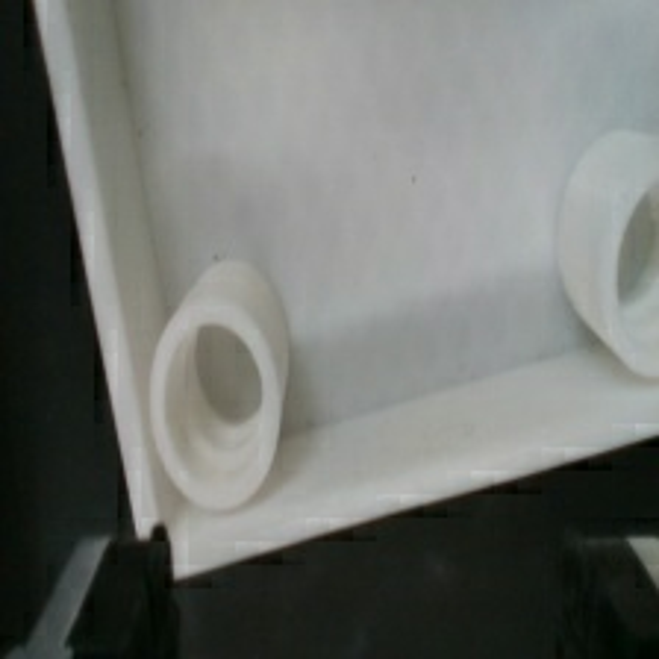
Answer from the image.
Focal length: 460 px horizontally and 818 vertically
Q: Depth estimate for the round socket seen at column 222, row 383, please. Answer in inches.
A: 5.4in
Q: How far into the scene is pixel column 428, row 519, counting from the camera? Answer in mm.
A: 155mm
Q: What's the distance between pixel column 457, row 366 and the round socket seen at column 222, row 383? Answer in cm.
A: 7.0cm
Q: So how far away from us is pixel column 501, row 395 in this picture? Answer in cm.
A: 13.3cm
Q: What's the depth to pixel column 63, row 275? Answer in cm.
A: 13.9cm
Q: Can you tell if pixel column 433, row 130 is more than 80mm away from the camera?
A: Yes
